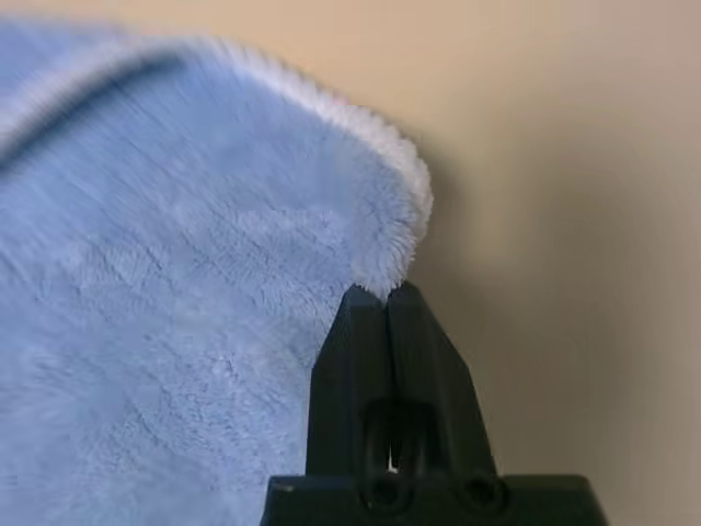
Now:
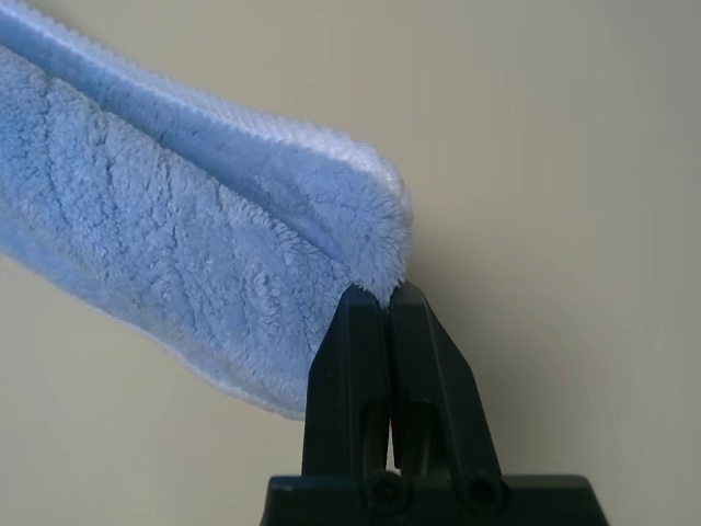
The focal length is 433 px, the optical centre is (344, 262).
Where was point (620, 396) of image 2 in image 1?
out of view
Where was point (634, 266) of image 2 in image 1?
out of view
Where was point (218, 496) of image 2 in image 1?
out of view
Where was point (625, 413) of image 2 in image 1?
out of view
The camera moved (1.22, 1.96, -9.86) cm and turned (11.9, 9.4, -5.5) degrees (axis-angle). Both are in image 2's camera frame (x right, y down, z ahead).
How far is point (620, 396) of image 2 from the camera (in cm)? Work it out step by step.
Same point in image 1: out of view, so can't triangulate
Depth by eye ~ 24.1 cm
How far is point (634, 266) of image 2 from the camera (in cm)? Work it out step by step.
Same point in image 1: out of view, so can't triangulate
Depth by eye ~ 24.0 cm
